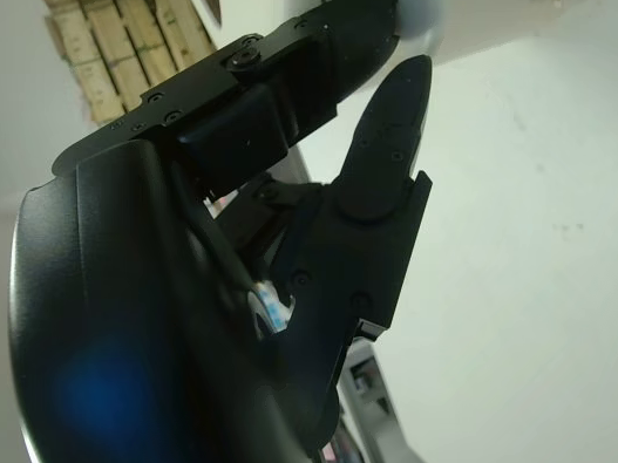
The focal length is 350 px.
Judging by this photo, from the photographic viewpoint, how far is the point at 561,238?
25.1 centimetres

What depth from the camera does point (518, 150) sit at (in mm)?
250

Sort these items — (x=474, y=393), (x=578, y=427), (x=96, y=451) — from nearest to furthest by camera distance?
(x=96, y=451)
(x=578, y=427)
(x=474, y=393)

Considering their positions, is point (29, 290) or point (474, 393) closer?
point (29, 290)

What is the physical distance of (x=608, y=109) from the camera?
0.646 ft

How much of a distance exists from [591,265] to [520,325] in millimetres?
95

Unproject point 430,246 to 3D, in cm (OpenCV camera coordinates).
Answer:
(12.7, 1.6, 37.8)

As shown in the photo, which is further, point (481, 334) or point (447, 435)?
point (447, 435)

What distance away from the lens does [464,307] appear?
37.1 centimetres

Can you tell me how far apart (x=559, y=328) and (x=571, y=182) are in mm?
120

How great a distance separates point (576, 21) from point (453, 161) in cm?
12.5

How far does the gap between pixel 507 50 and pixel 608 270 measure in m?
0.151

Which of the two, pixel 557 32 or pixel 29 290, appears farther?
pixel 557 32

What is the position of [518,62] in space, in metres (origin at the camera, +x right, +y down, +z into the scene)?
(0.129, -0.104, 0.226)

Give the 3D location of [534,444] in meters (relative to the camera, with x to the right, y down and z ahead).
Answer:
(0.224, 0.213, 0.362)

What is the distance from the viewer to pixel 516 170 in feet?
0.847

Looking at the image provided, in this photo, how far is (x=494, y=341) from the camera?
35.3 cm

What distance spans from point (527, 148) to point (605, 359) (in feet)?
0.519

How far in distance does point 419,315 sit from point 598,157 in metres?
0.293

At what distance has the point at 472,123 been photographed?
273mm

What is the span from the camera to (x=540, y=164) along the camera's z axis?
24.2cm

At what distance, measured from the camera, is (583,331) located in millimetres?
263

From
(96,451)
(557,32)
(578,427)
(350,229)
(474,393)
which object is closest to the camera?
(96,451)
